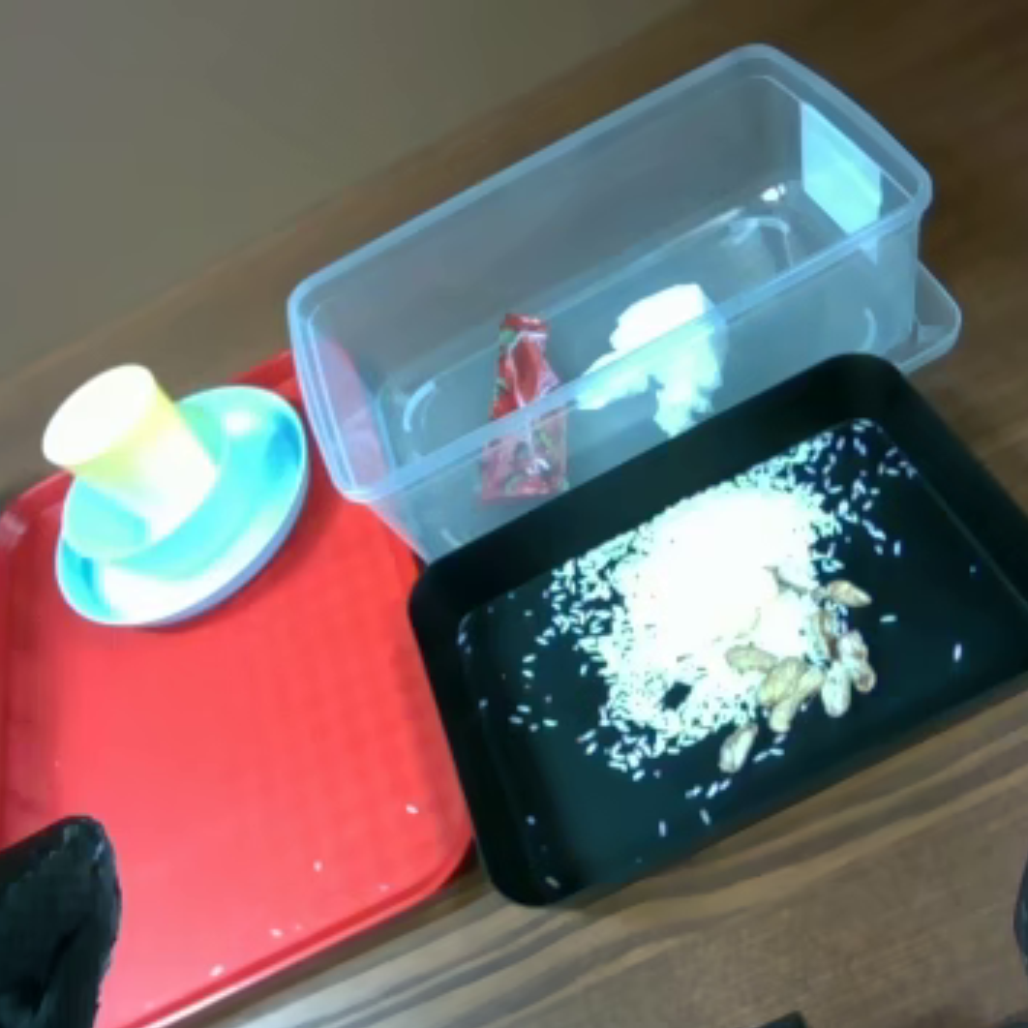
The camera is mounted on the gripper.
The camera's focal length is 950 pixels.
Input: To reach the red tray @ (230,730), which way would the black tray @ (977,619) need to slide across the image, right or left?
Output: Left
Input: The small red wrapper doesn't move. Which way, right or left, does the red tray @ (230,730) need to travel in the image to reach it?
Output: Right
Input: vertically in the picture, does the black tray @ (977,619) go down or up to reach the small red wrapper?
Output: Up
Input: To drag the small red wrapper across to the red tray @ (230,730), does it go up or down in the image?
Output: Down
